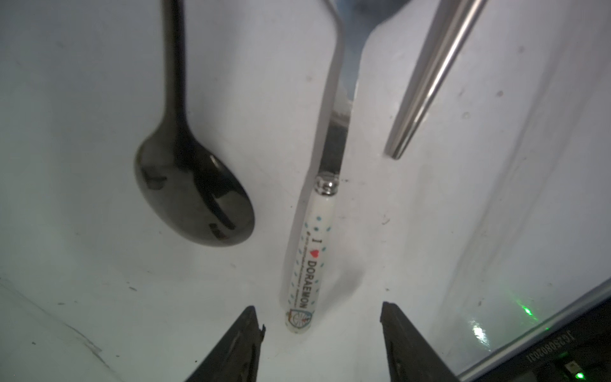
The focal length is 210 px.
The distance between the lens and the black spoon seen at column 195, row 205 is 8.2 cm.
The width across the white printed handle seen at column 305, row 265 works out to 1.2 cm.
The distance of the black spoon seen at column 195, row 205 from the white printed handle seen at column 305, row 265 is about 4.9 cm.
